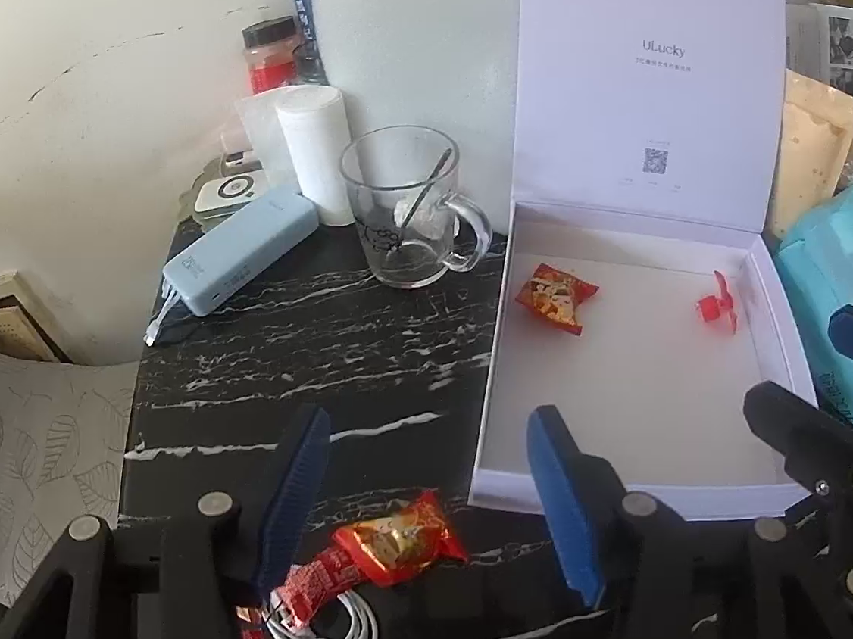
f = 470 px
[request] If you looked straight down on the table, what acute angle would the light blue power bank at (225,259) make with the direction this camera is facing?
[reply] approximately 45 degrees
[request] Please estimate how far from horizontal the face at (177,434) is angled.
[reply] approximately 0 degrees
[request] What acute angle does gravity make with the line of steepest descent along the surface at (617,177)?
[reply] approximately 22 degrees
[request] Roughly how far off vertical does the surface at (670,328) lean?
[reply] approximately 89 degrees
